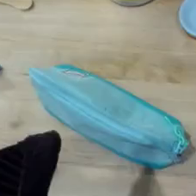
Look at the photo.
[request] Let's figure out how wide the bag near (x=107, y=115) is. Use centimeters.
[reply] 8.2 cm
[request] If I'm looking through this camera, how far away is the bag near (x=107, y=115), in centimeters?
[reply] 37.3 cm
